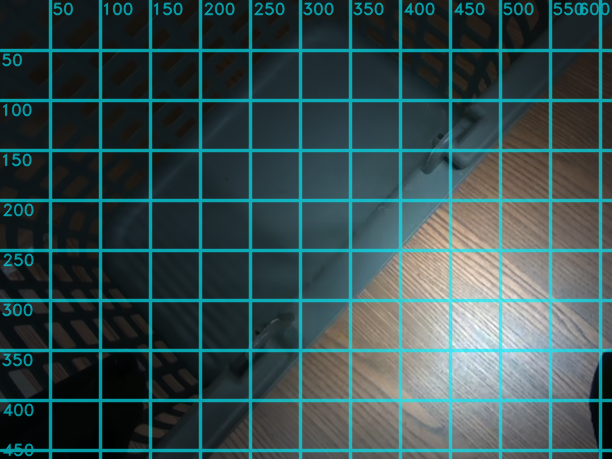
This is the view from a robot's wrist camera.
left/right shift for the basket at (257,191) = left 0.095 metres
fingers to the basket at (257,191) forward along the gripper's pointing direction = 0.339 metres
